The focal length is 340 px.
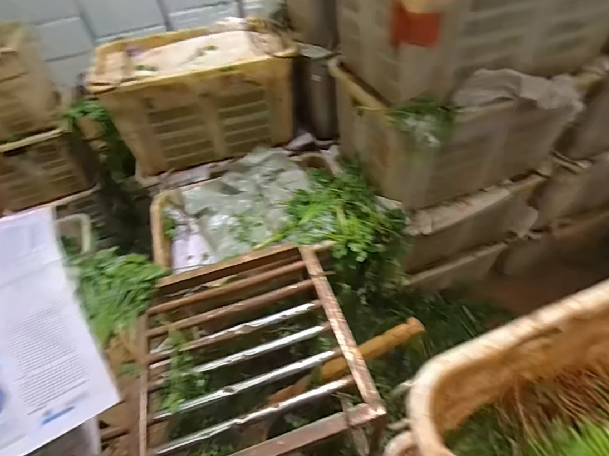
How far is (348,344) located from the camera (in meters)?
0.689

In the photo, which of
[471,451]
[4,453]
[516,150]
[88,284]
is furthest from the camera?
[516,150]

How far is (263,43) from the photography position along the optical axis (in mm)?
1365

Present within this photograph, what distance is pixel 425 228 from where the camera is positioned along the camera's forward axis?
1.062 metres

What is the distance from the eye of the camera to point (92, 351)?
1.627ft

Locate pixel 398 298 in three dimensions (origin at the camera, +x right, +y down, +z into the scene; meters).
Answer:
(0.393, 0.294, 1.432)

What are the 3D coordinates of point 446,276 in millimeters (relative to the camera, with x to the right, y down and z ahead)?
(606, 208, 1470)

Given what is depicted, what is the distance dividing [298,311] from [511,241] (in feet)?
3.682

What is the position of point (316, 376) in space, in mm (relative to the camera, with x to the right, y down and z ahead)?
(36, 448, 1033)

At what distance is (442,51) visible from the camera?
762 mm

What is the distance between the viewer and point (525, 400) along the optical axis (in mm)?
550

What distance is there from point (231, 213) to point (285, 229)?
0.224 metres

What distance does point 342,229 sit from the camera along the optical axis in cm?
105.4

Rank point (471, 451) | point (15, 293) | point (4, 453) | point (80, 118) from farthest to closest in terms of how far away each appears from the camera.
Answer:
point (80, 118) > point (471, 451) > point (15, 293) > point (4, 453)

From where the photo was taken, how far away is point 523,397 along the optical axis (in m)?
0.548

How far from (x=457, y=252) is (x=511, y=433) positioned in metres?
0.927

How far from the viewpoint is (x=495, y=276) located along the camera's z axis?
1.607m

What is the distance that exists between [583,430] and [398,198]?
0.660 m

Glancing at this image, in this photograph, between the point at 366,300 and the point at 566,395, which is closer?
the point at 566,395

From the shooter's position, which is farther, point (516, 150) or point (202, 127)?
point (202, 127)

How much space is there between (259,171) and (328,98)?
0.388 metres

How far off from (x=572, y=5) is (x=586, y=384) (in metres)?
0.782

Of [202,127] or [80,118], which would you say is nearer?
[202,127]
